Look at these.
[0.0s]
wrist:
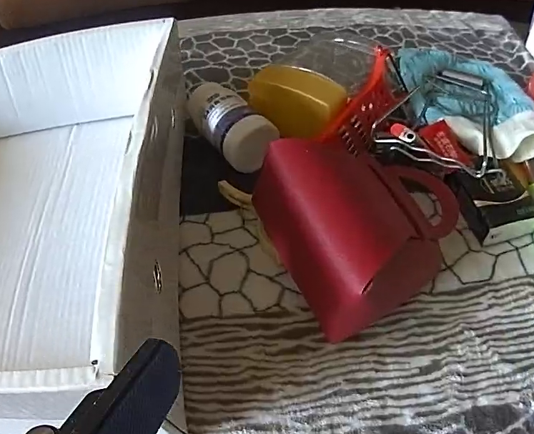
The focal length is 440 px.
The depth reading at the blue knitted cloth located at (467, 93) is 39.1 centimetres.
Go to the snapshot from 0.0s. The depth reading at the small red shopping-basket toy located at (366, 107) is 35.0 centimetres.
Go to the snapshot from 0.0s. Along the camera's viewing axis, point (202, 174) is 36.9 centimetres out.
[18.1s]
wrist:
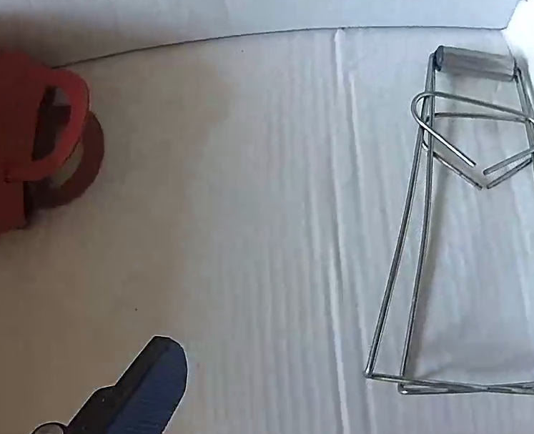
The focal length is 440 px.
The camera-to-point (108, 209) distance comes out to 22.6 centimetres.
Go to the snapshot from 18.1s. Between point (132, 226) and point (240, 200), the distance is 5.8 centimetres.
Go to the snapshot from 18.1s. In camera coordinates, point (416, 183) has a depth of 20.3 centimetres.
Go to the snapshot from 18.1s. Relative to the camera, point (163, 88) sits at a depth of 24.3 centimetres.
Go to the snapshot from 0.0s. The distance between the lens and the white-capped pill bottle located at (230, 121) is 34.8 centimetres.
